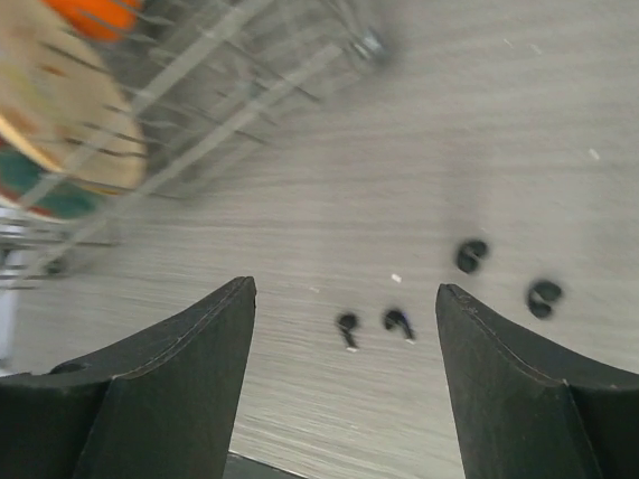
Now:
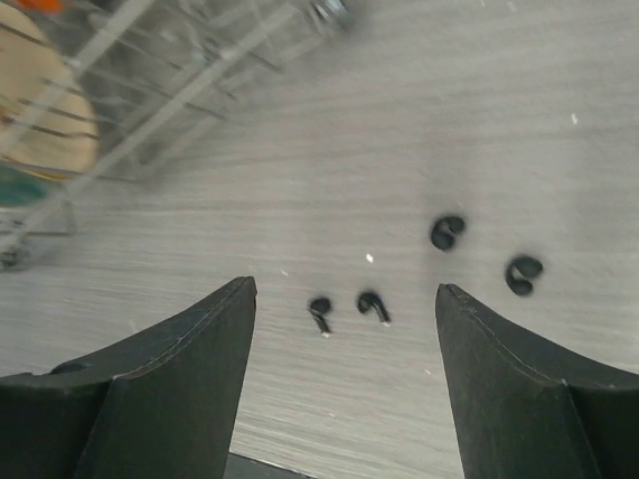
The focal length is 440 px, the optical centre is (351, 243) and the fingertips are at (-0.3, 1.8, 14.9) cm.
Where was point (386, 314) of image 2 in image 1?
[410, 331]
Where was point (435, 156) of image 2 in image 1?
[461, 184]
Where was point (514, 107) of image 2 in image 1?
[537, 142]
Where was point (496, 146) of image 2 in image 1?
[519, 176]
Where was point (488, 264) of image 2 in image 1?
[510, 288]
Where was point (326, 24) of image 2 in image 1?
[364, 60]
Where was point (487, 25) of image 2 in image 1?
[512, 65]
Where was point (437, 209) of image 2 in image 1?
[462, 234]
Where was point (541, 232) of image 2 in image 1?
[561, 259]
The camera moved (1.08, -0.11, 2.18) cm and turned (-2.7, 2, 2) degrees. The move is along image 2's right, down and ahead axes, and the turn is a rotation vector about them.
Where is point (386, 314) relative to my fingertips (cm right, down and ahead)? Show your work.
In image 1: (410, 331)
Lens distortion: small, but the shift is too small to rely on once the turn is undone
Depth by eye ≈ 33.8 cm
Right of the camera = (x − centre x) × depth / focal length = (386 − 351) × 33.8 / 440 = 2.7 cm
Down from the camera = (y − centre y) × depth / focal length = (314 − 243) × 33.8 / 440 = 5.5 cm
From the fingertips = (right, down, depth) − fingertips = (2.7, 5.5, 33.8) − (-0.3, 1.8, 14.9) = (3.0, 3.7, 18.9) cm
Between the fingers? no
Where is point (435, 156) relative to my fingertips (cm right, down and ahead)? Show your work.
In image 1: (461, 184)
Lens distortion: small
With the camera's turn undone = (461, 184) rotated by (2.7, -2, -2) degrees = (443, 160)
Parallax in x = 443 − 435 = 8 px, too small to triangulate
Depth by eye ≈ 32.2 cm
Right of the camera = (x − centre x) × depth / focal length = (435 − 351) × 32.2 / 440 = 6.1 cm
Down from the camera = (y − centre y) × depth / focal length = (156 − 243) × 32.2 / 440 = -6.4 cm
From the fingertips = (right, down, depth) − fingertips = (6.1, -6.4, 32.2) − (-0.3, 1.8, 14.9) = (6.4, -8.2, 17.3) cm
Between the fingers? no
